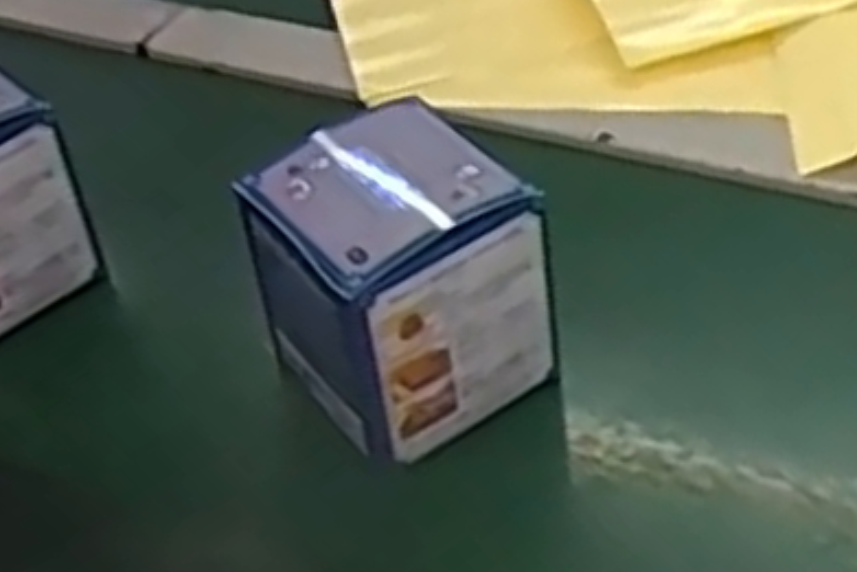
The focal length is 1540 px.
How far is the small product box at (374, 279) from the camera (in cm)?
56.7
